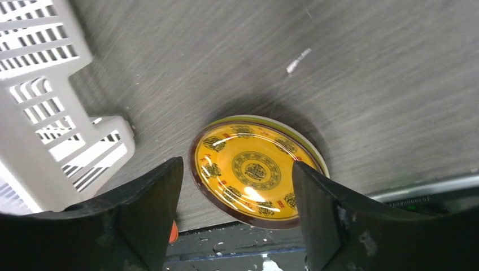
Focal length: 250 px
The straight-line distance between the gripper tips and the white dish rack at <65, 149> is 214 mm.
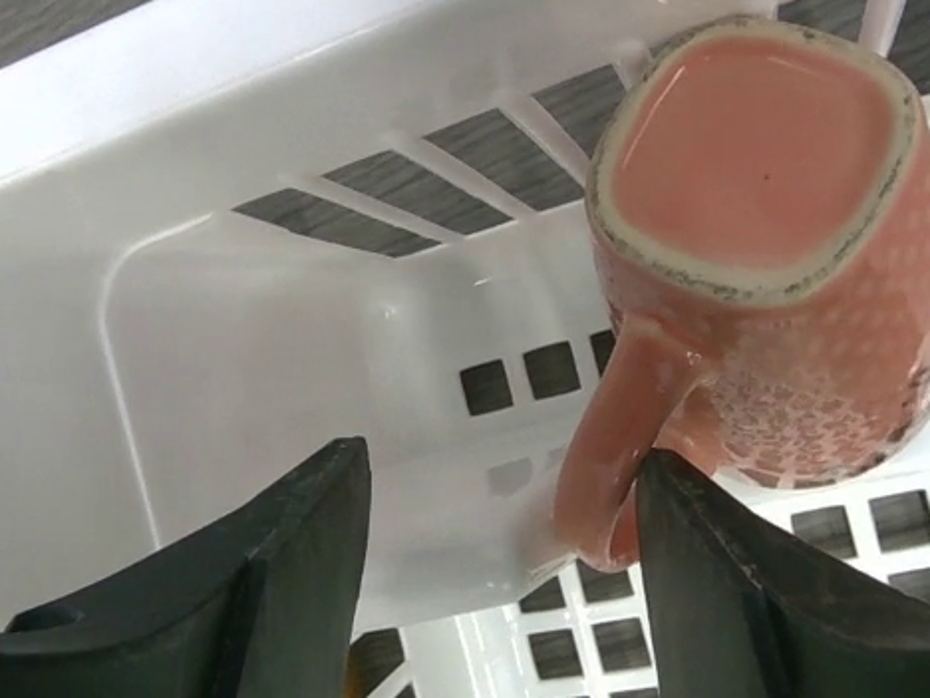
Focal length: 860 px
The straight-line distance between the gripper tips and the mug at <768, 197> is 63 mm.
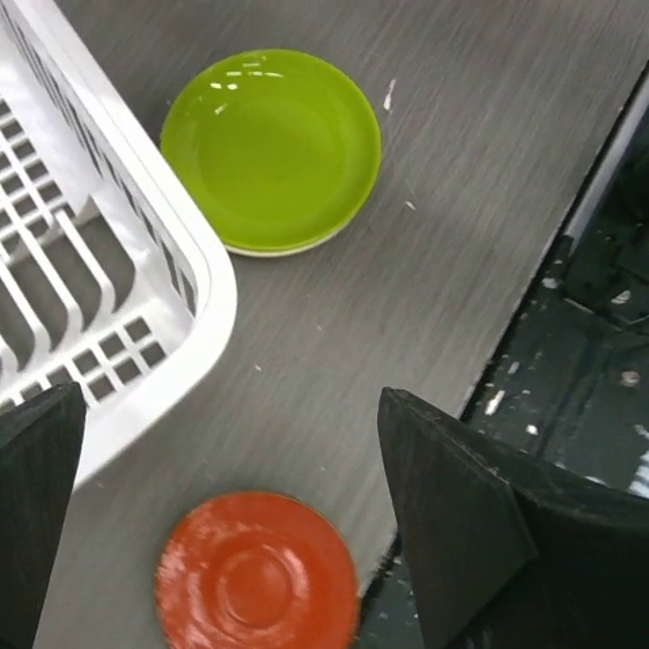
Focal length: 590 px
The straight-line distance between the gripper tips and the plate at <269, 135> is 310 mm.
